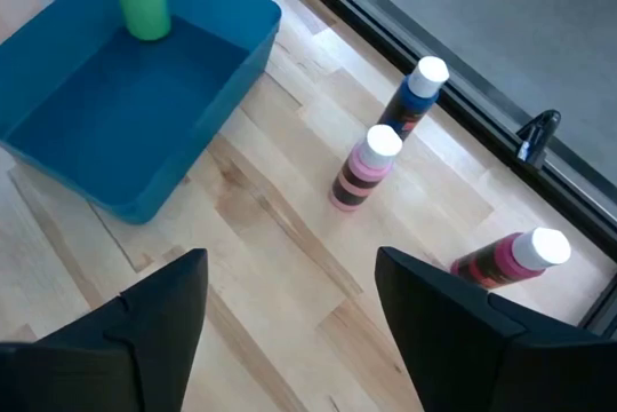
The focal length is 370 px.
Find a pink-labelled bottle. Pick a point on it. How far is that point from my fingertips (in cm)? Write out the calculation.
Where the fingertips would meet: at (301, 266), depth ~ 10.9 cm
Pink-labelled bottle: at (514, 259), depth ~ 26.7 cm
Forward = object depth - fingertip depth = 26.7 - 10.9 = 15.8 cm
Right of the fingertips ~ 17.0 cm
Down from the fingertips ~ 2.2 cm
Straight-line distance = sqrt(forward**2 + right**2 + down**2) = sqrt(15.8**2 + 17.0**2 + 2.2**2) = 23.3 cm
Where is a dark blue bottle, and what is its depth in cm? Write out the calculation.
Pixel: (416, 96)
Edge pixels: (401, 85), (431, 106)
Span in the image = sqrt((431 - 401)**2 + (106 - 85)**2) = 37 px
Actual span ~ 3.2 cm
Distance from the camera = focal length * actual span / span in the image = 370 * 3.2 / 37 = 32.0 cm
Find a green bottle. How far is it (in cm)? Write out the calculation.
Pixel: (149, 30)
Edge pixels: (126, 20), (169, 20)
Span in the image = 169 - 126 = 43 px
Actual span ~ 4.5 cm
Distance from the camera = focal length * actual span / span in the image = 370 * 4.5 / 43 = 38.7 cm
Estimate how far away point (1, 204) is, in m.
0.328
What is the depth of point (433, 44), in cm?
167.0
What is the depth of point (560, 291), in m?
0.340
